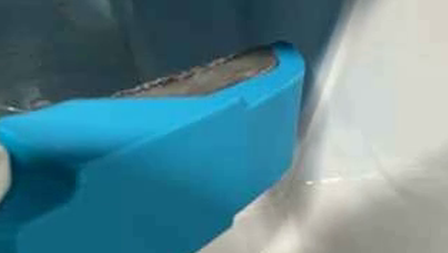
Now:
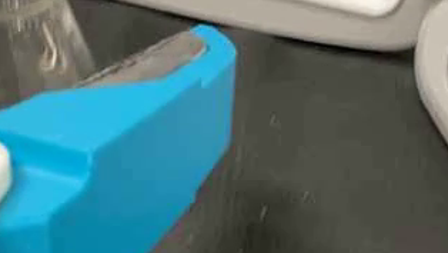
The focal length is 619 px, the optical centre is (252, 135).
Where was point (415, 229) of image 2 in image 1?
out of view
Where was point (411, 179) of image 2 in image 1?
out of view
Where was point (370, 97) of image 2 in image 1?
out of view
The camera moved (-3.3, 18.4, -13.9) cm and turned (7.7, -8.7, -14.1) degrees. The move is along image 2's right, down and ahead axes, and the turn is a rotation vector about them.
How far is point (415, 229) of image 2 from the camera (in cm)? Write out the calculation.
In image 1: out of view, so can't triangulate
Estimated depth: about 26.4 cm
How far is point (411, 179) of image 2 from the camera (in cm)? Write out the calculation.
In image 1: out of view, so can't triangulate
Estimated depth: about 28.3 cm
